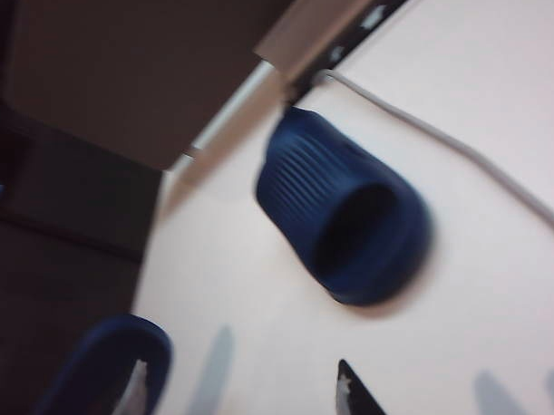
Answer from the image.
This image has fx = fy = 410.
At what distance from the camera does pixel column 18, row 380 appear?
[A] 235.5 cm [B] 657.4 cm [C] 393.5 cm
[A] 235.5 cm

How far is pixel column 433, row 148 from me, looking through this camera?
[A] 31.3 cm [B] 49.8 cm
[A] 31.3 cm

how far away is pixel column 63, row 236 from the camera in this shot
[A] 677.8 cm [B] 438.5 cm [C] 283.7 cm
[C] 283.7 cm

